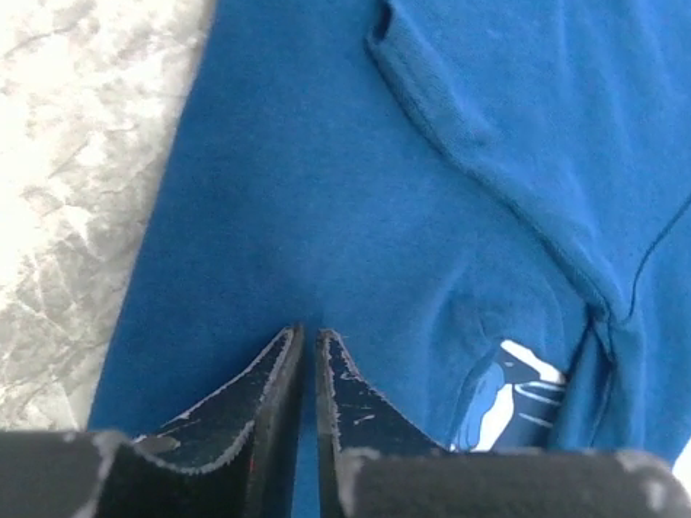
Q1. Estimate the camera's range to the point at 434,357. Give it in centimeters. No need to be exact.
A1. 18 cm

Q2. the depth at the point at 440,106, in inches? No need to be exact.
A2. 7 in

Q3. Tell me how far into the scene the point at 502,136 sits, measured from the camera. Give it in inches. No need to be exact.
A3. 7 in

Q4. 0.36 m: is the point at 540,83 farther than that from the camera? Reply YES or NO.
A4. NO

